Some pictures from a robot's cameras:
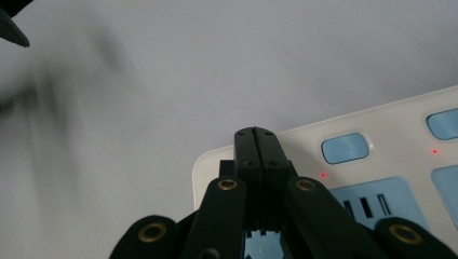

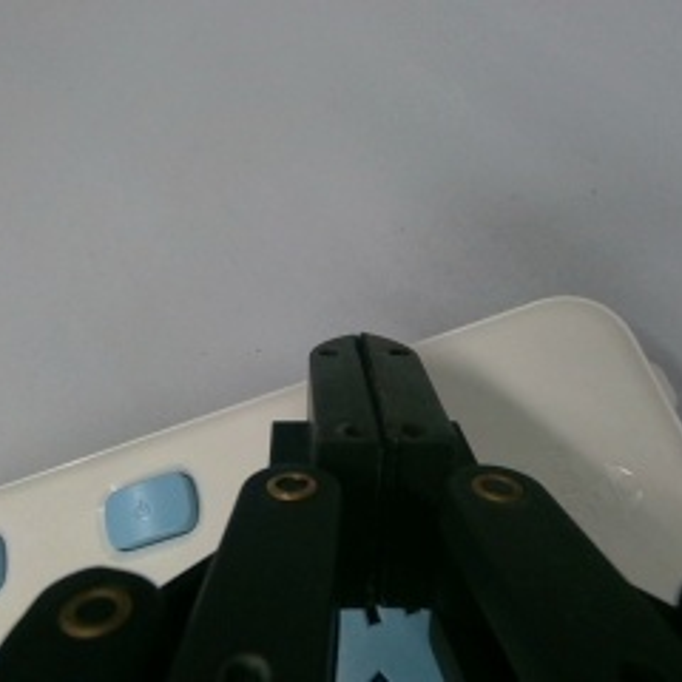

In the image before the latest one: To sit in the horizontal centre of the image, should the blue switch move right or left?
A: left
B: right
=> A
